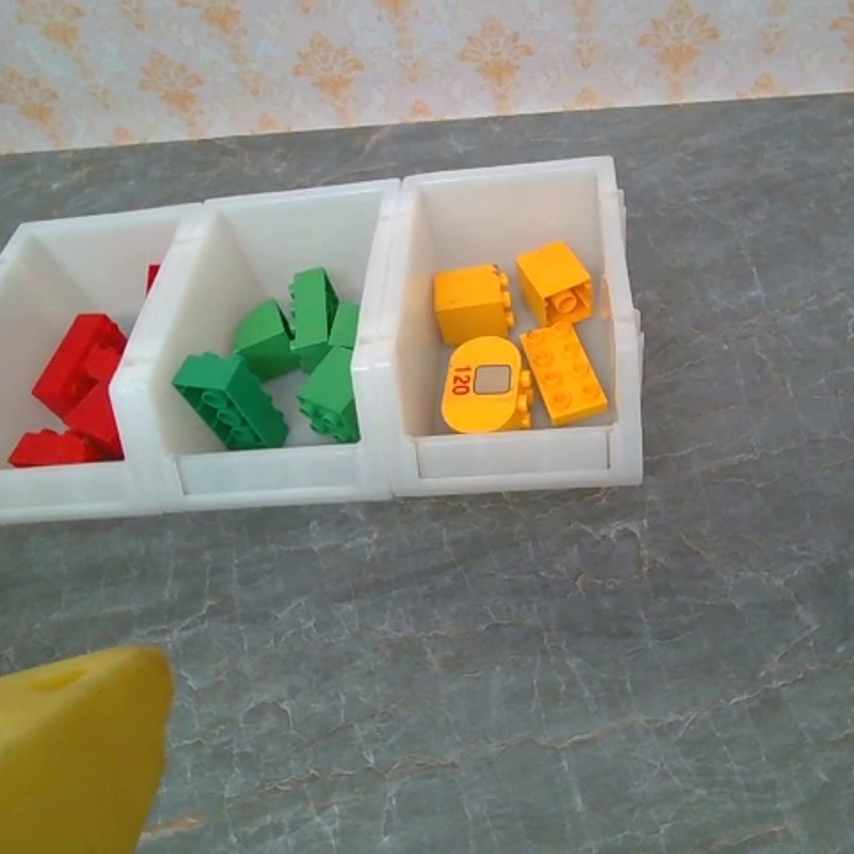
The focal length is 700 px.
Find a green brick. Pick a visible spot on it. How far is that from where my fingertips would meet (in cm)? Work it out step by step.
Where the fingertips would meet: at (525, 682), depth ≈ 9.3 cm
Green brick: at (264, 333), depth ≈ 40.3 cm
Forward = object depth - fingertip depth = 40.3 - 9.3 = 31.0 cm
Right of the fingertips ≈ -15.1 cm
Down from the fingertips ≈ -8.6 cm
Total distance = √(forward² + right² + down²) = √(31.0² + (-15.1)² + (-8.6)²) = 35.5 cm
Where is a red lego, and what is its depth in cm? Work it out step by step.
Position in the image: (75, 369)
Edges: (54, 411), (109, 319)
Apparent size = √((109 - 54)² + (411 - 319)²) = 107 px
Actual size ≈ 6.5 cm
Distance from the camera = focal length · actual size / apparent size = 700 · 6.5 / 107 = 42.5 cm
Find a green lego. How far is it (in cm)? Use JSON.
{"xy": [217, 386], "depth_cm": 34.0}
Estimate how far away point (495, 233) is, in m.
0.41
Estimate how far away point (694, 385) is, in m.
0.39
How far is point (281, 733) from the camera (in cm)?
30.7
